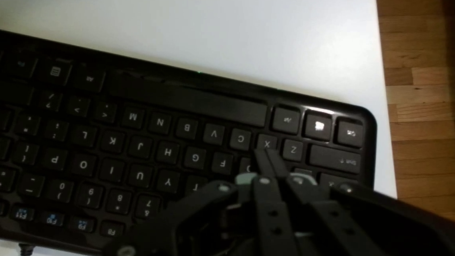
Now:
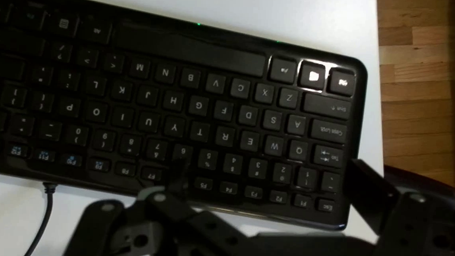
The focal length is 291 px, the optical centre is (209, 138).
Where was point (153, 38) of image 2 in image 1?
[148, 86]
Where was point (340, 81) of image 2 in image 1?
[347, 132]
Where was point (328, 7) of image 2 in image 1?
[331, 55]
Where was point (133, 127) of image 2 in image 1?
[123, 182]
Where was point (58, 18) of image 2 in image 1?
[50, 66]
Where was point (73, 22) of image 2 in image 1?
[65, 70]
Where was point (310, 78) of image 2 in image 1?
[316, 128]
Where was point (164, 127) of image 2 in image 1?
[156, 181]
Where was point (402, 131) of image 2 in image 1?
[409, 172]
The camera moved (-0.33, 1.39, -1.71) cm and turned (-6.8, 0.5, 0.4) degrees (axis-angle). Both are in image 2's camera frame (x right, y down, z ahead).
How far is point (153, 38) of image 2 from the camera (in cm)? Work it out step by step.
Match in image 1: (148, 86)
Lens distortion: small
Corrected for the turn = (148, 86) rotated by (6.8, -0.5, -0.4) degrees = (143, 50)
Parallax in y = 50 - 38 = 12 px
Pixels from centre = 50 - 138 = -88 px
Depth = (focal length * move down - pixels from centre * move ahead) / parallax = (291 * 1.39 - (-88) * (-1.71)) / 12 = (404.49 - 150.48) / 12 = 254.01 / 12 = 21.2 cm
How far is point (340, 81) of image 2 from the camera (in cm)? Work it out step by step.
Match in image 1: (347, 132)
Lens distortion: small
Corrected for the turn = (347, 132) rotated by (6.8, -0.5, -0.4) degrees = (345, 96)
Parallax in y = 96 - 81 = 15 px
Pixels from centre = 96 - 138 = -42 px
Depth = (focal length * move down - pixels from centre * move ahead) / parallax = (291 * 1.39 - (-42) * (-1.71)) / 15 = (404.49 - 71.82) / 15 = 332.67 / 15 = 22.2 cm
